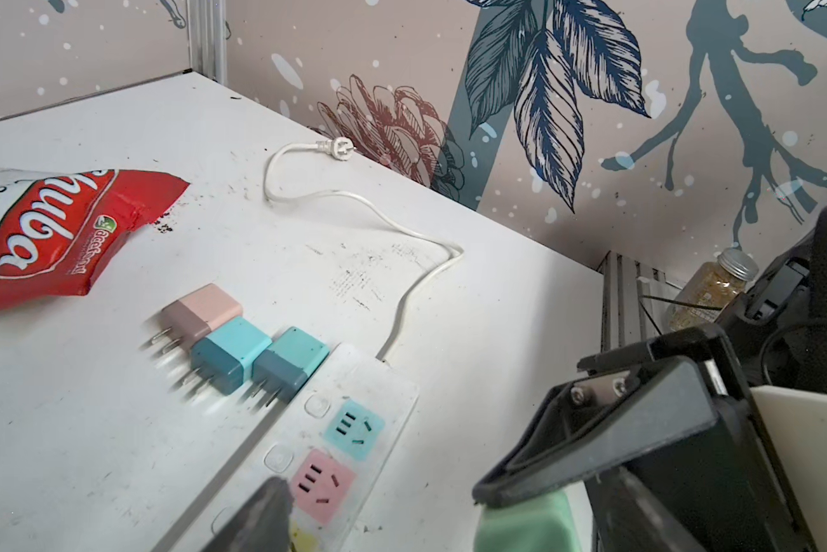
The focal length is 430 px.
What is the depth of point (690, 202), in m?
0.594
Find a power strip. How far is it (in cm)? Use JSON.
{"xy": [329, 442], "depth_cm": 29.5}
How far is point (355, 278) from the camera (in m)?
0.461
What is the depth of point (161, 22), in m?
0.638
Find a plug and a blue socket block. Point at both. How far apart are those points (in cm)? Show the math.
Plug: pixel (206, 307), depth ≈ 34.7 cm
Blue socket block: pixel (231, 346), depth ≈ 32.9 cm
Offset across the image ≈ 4.0 cm
Depth offset = 34.7 - 32.9 = 1.8 cm
Distance = √(offset across the image² + depth offset²) = √(4.0² + 1.8²) = 4.4 cm
